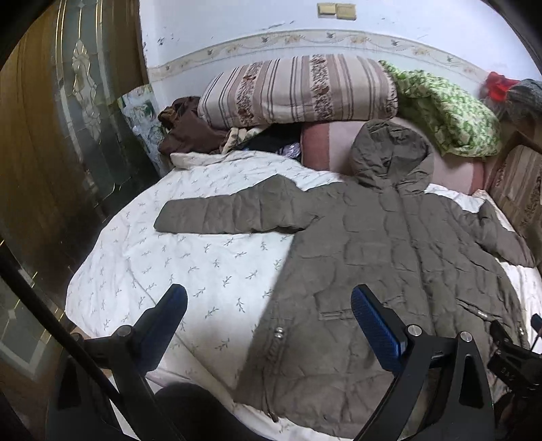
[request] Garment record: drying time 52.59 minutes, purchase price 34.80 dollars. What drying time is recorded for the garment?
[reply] 52.59 minutes
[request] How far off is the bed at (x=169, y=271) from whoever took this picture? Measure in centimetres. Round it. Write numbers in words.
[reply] thirty-eight centimetres
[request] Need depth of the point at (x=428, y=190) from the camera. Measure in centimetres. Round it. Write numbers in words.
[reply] fifty-five centimetres
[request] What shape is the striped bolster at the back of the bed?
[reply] It is a long, rounded cylinder lying on its side.
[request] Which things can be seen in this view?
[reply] A hooded jacket, a patterned bedsheet, a striped bolster, a pink pillow, a green patterned cloth, a brown curtain and black gripper fingers are in view.
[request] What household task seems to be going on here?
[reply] Folding laundry
